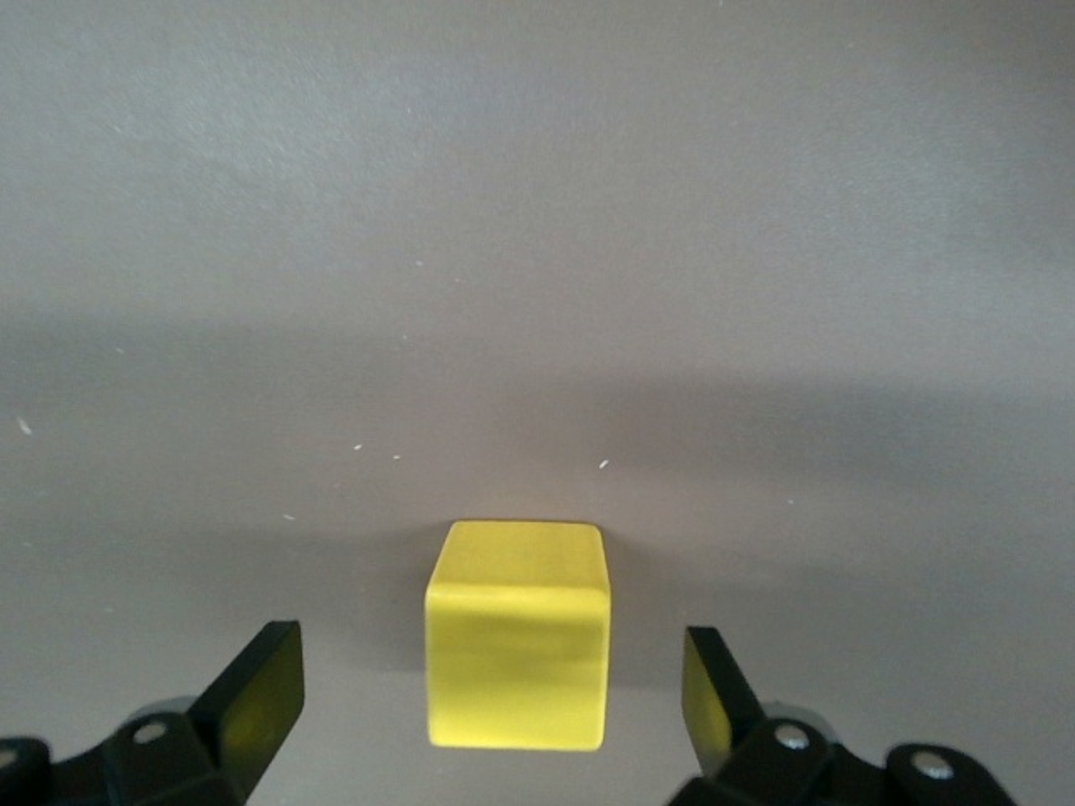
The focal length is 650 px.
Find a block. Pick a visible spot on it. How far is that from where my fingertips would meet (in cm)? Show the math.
Where the fingertips would meet: pixel (499, 642), depth: about 16.4 cm
Block: pixel (516, 657), depth: about 16.8 cm
Forward = object depth - fingertip depth = 16.8 - 16.4 = 0.4 cm
Right of the fingertips: about 0.4 cm
Down from the fingertips: about 0.6 cm
Total distance = sqrt(forward^2 + right^2 + down^2) = sqrt(0.4^2 + 0.4^2 + 0.6^2) = 0.8 cm
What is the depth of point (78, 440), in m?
0.211
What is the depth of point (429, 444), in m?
0.209
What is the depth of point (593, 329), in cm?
20.0
